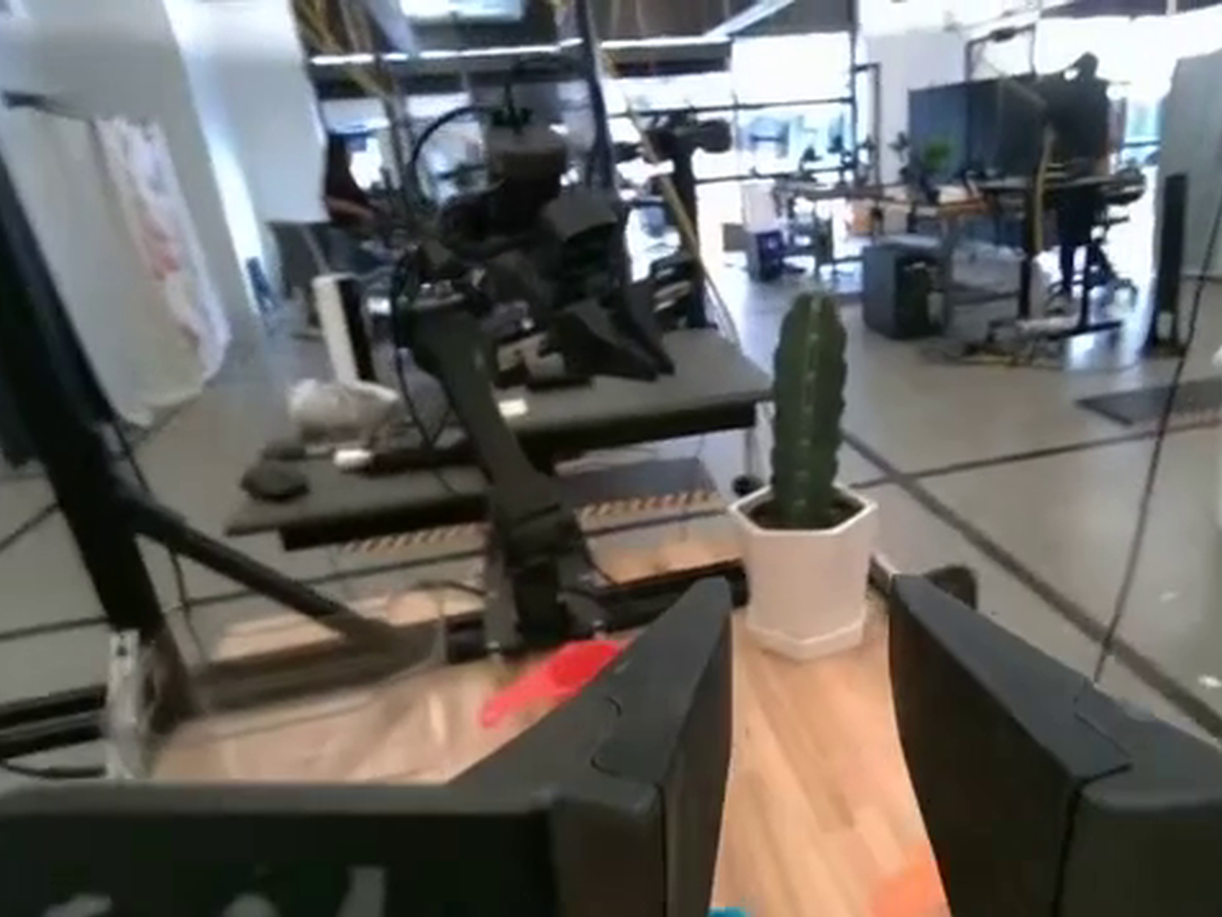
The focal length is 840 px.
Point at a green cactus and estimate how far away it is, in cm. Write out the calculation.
Position in the image: (805, 513)
Edges: (798, 529), (821, 292)
Apparent span = sqrt((821 - 798)^2 + (529 - 292)^2) = 238 px
True span: about 22.8 cm
Depth = focal length * true span / apparent span = 840 * 22.8 / 238 = 80.5 cm
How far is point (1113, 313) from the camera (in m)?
4.856
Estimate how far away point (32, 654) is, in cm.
245.7
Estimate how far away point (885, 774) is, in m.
0.681
